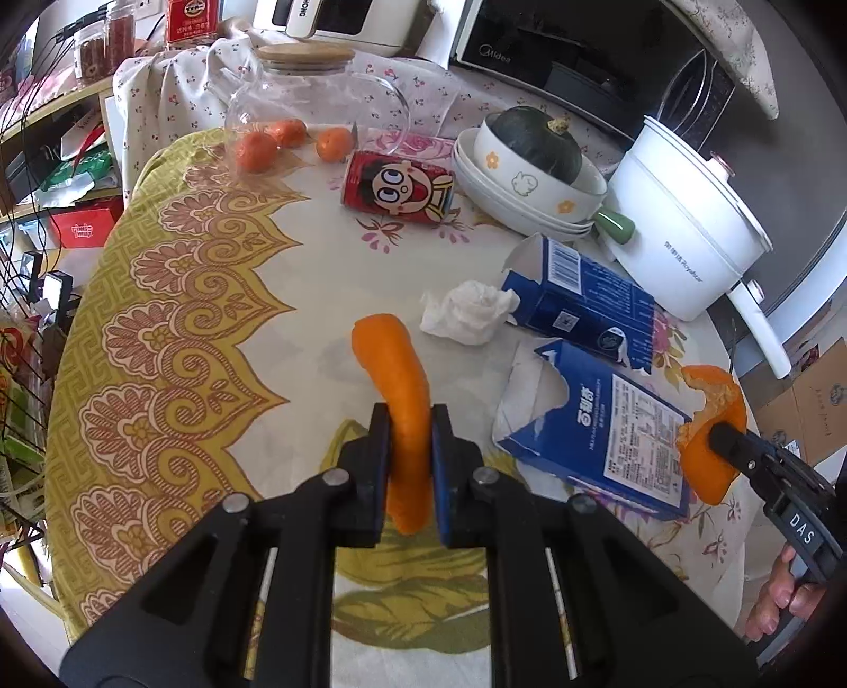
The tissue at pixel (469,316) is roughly 5.6 cm across.
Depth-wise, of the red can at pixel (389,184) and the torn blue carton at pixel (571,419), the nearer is the torn blue carton.
